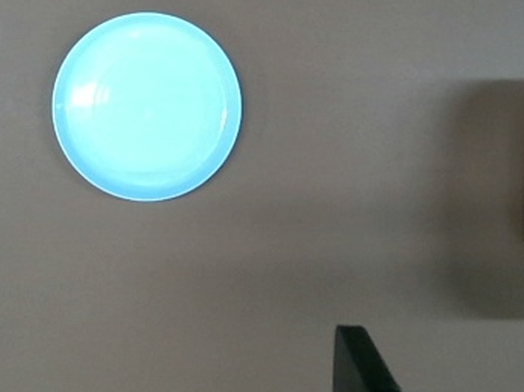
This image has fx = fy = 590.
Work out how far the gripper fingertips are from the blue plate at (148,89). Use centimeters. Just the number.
43.7
